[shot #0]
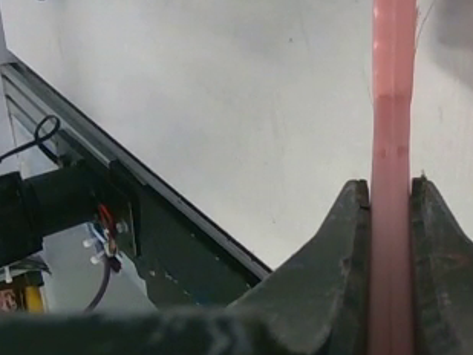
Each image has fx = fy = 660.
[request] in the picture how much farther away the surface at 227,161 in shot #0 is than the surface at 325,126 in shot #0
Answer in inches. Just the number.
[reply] 4.5
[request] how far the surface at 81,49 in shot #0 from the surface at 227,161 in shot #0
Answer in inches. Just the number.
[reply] 10.4
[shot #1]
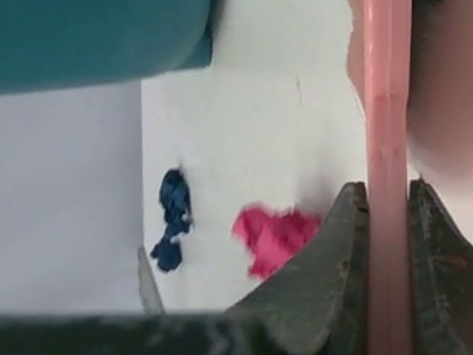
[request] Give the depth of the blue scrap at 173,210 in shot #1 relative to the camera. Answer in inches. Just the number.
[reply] 24.7
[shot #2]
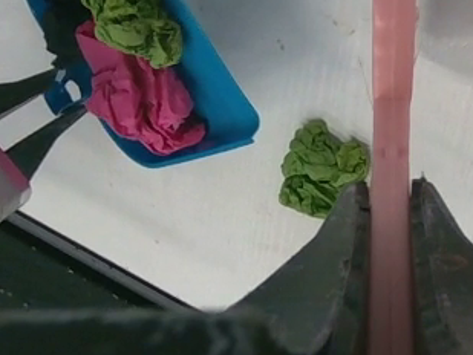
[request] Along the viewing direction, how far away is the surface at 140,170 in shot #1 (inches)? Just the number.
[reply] 36.6
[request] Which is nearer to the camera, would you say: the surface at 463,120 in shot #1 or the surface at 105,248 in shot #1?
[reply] surface at 463,120 in shot #1
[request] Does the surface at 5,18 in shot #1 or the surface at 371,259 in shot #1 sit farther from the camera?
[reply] surface at 5,18 in shot #1
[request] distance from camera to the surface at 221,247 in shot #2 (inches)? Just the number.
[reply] 17.2
